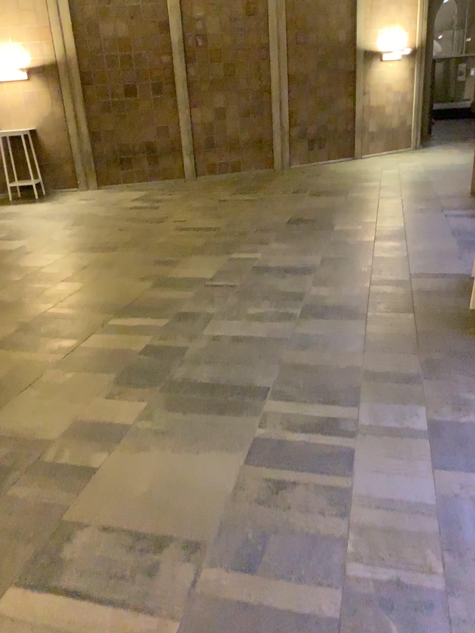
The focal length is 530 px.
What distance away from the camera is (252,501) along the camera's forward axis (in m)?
2.00

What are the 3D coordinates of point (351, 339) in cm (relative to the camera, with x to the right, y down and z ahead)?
(71, 18, 327)

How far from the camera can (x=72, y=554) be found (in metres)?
1.82

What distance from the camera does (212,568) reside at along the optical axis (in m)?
1.72

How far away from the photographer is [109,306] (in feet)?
13.4

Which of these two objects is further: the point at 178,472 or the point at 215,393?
the point at 215,393

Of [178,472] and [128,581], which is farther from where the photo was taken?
[178,472]

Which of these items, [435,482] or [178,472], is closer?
[435,482]

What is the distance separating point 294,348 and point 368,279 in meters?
1.36

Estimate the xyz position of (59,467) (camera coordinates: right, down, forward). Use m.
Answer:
(-0.76, 0.68, 2.26)

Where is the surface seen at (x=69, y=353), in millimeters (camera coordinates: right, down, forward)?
(-1062, 280, 3342)

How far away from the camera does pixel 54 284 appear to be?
15.4ft

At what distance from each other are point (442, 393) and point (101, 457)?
1682 mm

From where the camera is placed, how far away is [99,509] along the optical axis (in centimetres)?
201

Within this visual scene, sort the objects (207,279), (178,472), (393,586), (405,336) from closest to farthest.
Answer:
(393,586) < (178,472) < (405,336) < (207,279)

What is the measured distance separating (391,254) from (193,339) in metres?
2.30

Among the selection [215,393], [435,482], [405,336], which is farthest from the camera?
[405,336]

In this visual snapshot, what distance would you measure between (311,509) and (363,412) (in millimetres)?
704

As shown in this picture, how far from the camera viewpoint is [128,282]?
4.62m

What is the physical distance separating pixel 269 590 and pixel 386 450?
855 mm

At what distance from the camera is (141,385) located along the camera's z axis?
291cm

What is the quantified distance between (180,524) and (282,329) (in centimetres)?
177

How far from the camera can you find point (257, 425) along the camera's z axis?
2.48 m
